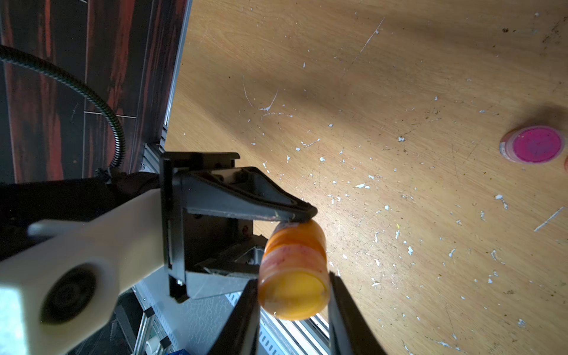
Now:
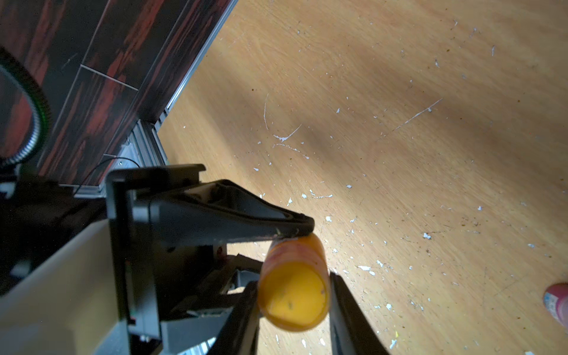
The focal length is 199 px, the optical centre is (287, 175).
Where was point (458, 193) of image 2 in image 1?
[416, 93]
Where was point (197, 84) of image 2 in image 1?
[182, 92]
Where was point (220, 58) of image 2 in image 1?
[194, 61]
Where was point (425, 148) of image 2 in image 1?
[381, 66]
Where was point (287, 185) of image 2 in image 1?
[281, 146]
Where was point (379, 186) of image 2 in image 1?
[354, 114]
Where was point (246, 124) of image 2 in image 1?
[233, 108]
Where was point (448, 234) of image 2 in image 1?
[417, 130]
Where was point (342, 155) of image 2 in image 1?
[317, 101]
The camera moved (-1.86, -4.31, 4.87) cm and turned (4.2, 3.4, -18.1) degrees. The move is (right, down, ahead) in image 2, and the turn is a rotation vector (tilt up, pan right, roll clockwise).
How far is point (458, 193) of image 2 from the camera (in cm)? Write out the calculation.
Same point in image 1: (416, 93)
Lens distortion: small
Without the rotation = (416, 93) rotated by (-4.2, -3.4, 18.1) degrees = (413, 151)
Disparity in x = 413 − 458 = -45 px
Pixels from centre = 413 − 287 = 126 px
Depth = (focal length × move right − pixels from centre × move ahead) / disparity = (199 × (-1.86) − 126 × 4.87) / (-45) = (-370.14 − 613.62) / (-45) = -983.76 / (-45) = 21.9 cm
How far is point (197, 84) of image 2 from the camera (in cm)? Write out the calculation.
Same point in image 1: (182, 92)
Lens distortion: small
Without the rotation = (182, 92) rotated by (-4.2, -3.4, 18.1) degrees = (199, 76)
Disparity in y = 76 − 84 = -8 px, too small to triangulate
Depth ≈ 46.6 cm
